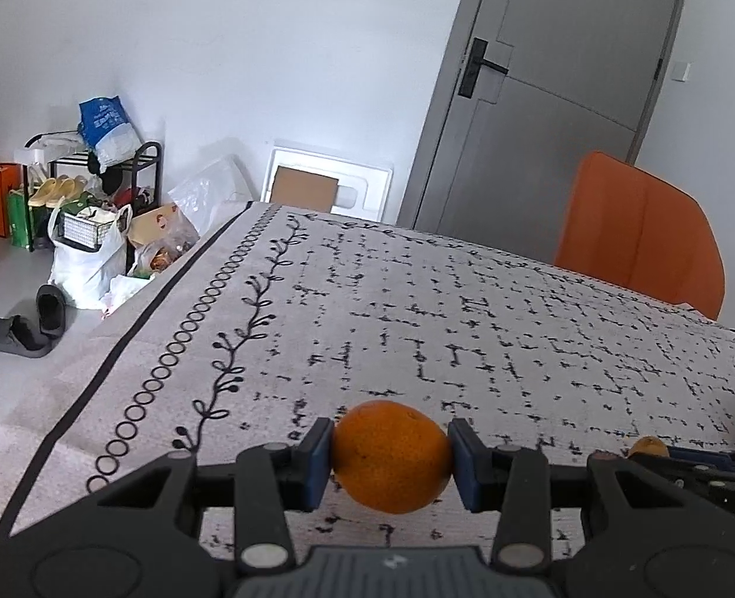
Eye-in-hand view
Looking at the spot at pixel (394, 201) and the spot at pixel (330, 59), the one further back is the spot at pixel (394, 201).
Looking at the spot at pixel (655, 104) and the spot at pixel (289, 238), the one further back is the spot at pixel (655, 104).
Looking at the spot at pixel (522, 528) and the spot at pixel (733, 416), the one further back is the spot at pixel (733, 416).
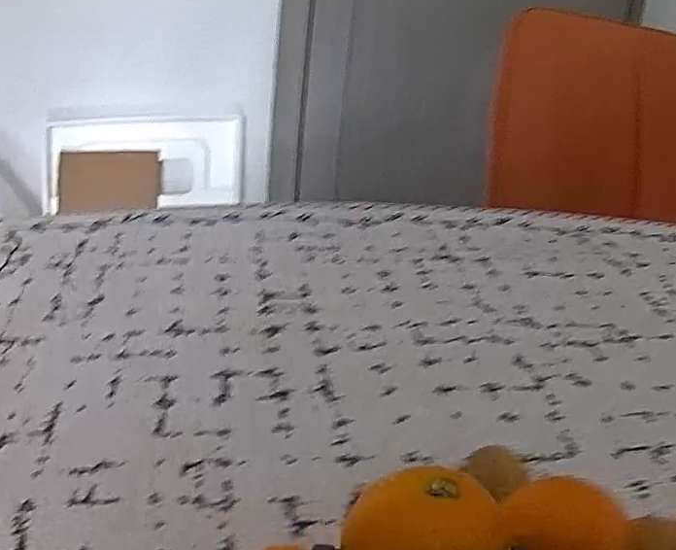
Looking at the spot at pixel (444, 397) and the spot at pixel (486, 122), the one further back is the spot at pixel (486, 122).
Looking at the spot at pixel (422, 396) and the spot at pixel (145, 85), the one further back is the spot at pixel (145, 85).
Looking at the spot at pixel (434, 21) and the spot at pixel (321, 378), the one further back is the spot at pixel (434, 21).
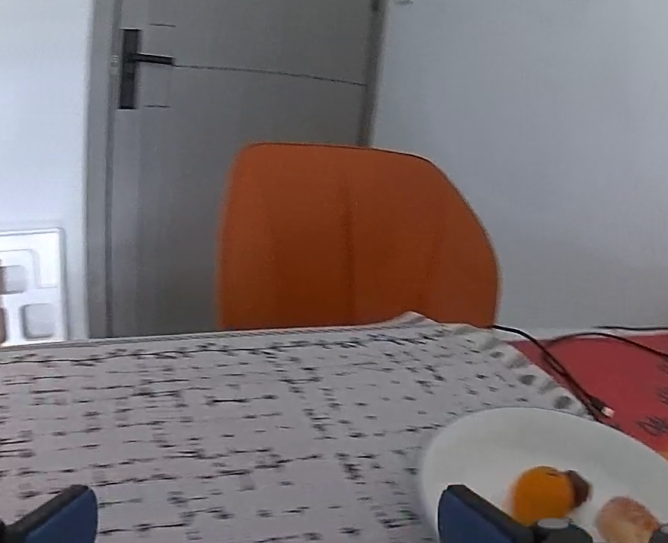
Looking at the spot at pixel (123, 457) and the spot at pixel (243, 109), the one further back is the spot at pixel (243, 109).
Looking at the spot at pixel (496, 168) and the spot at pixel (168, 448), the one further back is the spot at pixel (496, 168).
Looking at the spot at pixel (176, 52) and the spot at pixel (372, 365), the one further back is the spot at pixel (176, 52).
